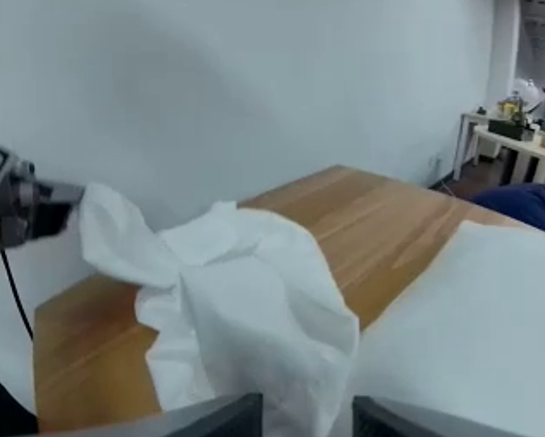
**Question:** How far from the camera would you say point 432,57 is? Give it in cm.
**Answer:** It's 162.4 cm away.

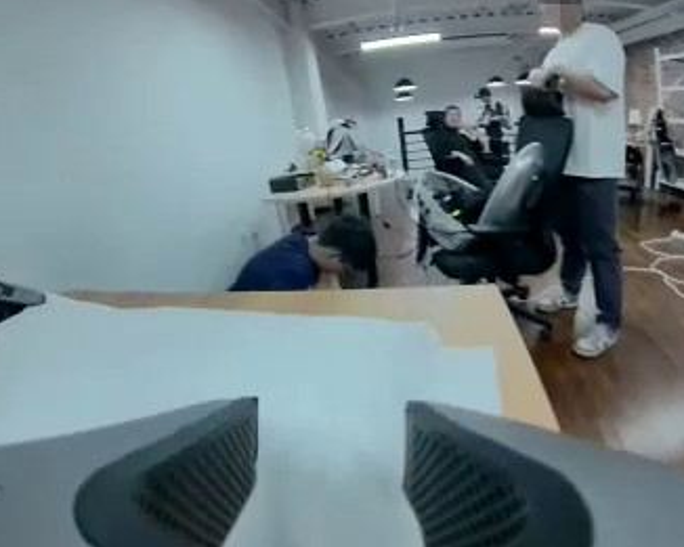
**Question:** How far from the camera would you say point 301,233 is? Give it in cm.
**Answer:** It's 141.7 cm away.

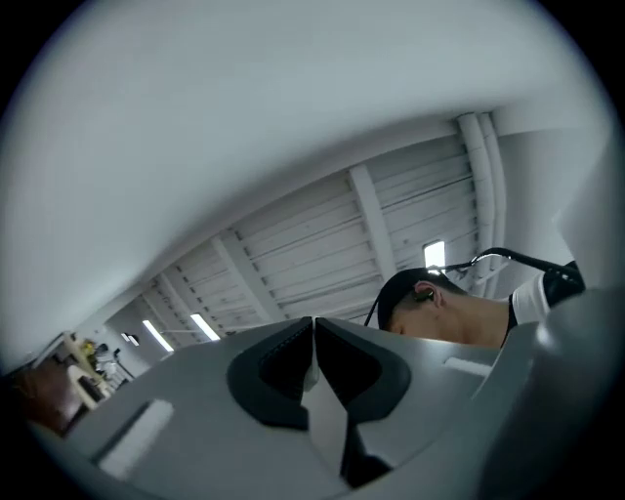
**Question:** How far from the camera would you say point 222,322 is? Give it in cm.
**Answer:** It's 274.3 cm away.

